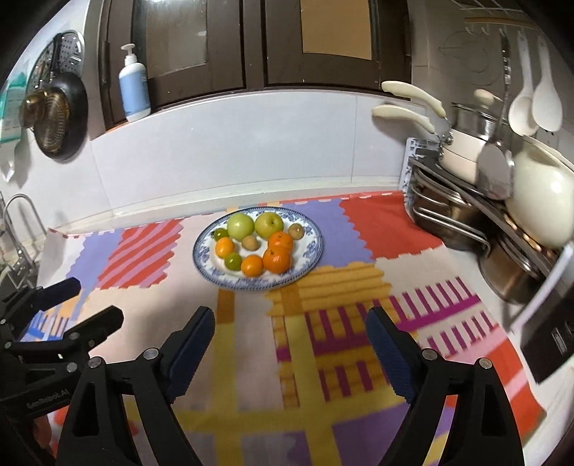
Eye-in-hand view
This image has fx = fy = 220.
Question: If a robot mixed up left and right and fetched what it thought was the right one of the soap bottle seen at x=132, y=94 and the large orange seen at x=278, y=261 in this image, which would it bring, the soap bottle seen at x=132, y=94 or the large orange seen at x=278, y=261?
Answer: The soap bottle.

Question: Where would the soap bottle seen at x=132, y=94 land, top or bottom, once the image is given a quarter-turn clockwise?
Answer: Top.

Question: If the photo is revealed on screen with an upward wipe, which of the large orange seen at x=278, y=261 or the soap bottle seen at x=132, y=94 shows up first?
Answer: The large orange.

